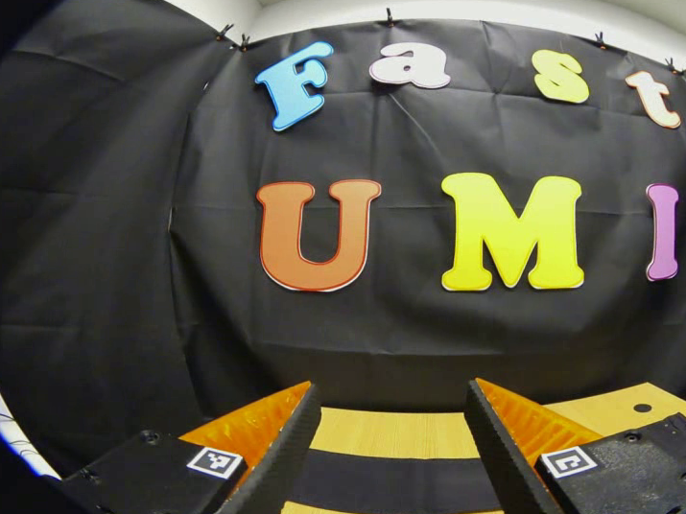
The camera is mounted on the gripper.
Q: need distance the wooden bench at <390, 433> to the point at <572, 159>
I need it in cm.
A: 79.4 cm
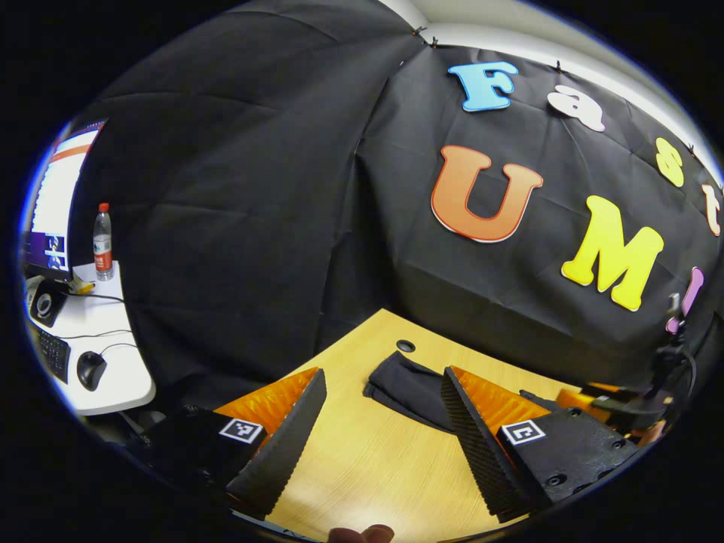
Q: need distance the jeans at <406, 386> to the point at <533, 297>
I need it in cm.
A: 42.7 cm
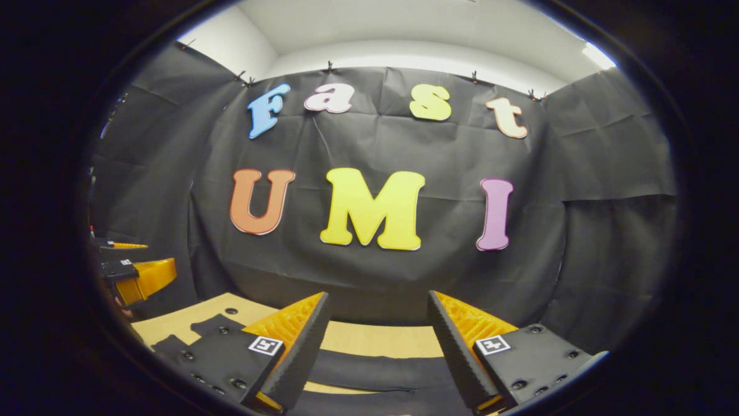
Q: need distance the point at <347, 162> to the bench at <377, 339>
I need it in cm.
A: 73.3 cm
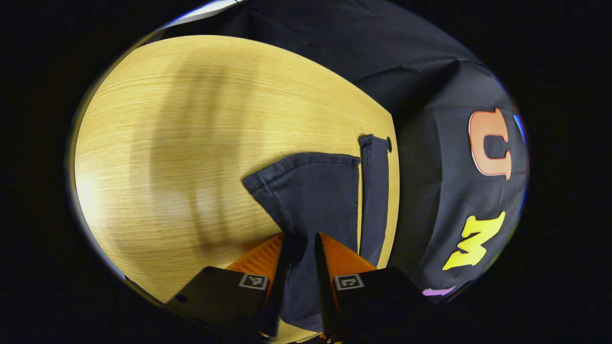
Q: need distance the dark jeans at <315, 191> to the point at <280, 191>
I need it in cm.
A: 4.3 cm
